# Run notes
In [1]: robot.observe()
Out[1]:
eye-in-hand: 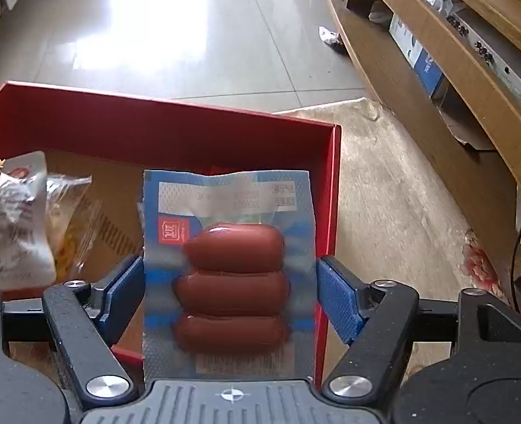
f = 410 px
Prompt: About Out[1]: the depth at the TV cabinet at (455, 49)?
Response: Approximately 44.8 centimeters

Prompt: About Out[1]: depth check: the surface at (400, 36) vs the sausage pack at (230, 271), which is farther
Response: The surface at (400, 36)

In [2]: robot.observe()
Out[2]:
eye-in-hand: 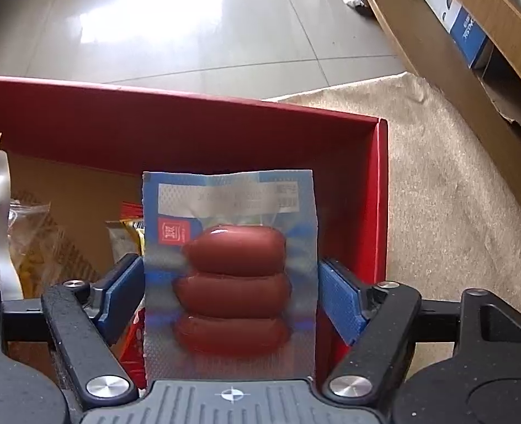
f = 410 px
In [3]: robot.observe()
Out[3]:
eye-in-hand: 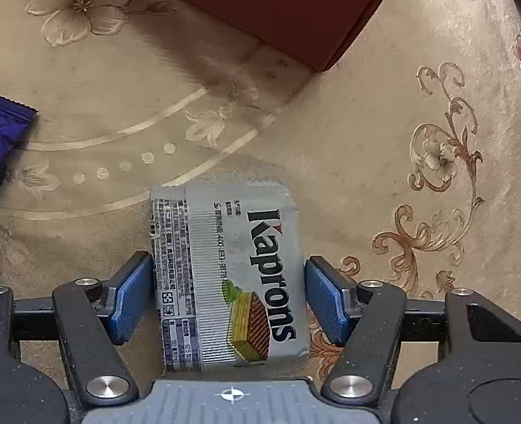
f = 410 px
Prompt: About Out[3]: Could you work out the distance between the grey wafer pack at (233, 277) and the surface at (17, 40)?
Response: Approximately 15.1 centimeters

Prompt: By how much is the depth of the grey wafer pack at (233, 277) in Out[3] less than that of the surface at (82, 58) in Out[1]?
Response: 71.5 centimeters

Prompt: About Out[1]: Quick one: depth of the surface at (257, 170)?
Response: Approximately 30.8 centimeters

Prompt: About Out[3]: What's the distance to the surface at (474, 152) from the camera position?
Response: Approximately 20.6 centimeters

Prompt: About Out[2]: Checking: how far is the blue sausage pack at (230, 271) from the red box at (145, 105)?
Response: Approximately 11.0 centimeters

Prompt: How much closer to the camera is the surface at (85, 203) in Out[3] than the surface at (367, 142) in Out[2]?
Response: 3.4 centimeters

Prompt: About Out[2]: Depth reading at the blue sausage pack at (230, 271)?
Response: Approximately 13.1 centimeters

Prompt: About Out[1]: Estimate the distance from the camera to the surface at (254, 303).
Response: Approximately 12.9 centimeters

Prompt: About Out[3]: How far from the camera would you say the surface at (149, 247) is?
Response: Approximately 15.8 centimeters

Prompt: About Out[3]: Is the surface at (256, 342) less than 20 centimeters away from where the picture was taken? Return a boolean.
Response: True

